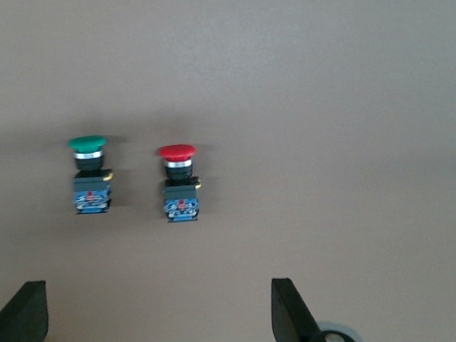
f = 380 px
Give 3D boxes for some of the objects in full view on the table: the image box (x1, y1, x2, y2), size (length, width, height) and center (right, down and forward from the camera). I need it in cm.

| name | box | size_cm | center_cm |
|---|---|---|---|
| green push button switch | [69, 136, 107, 154] | [3.6, 1.4, 2.7] | [-14.4, -2.8, 38.6] |

